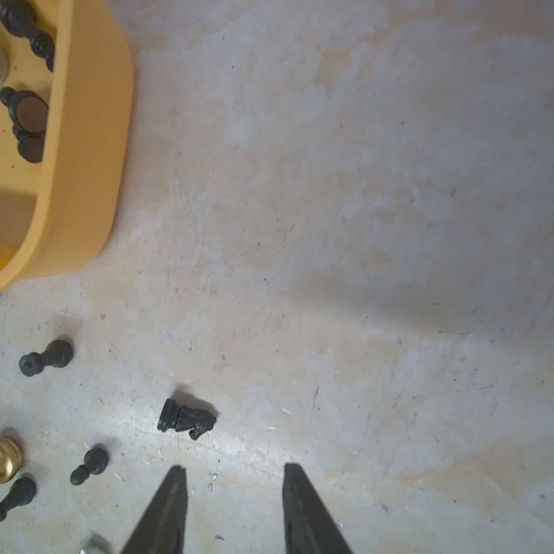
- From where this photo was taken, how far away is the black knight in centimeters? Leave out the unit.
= 17.7
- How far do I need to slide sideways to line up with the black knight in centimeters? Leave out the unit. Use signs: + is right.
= -2.9
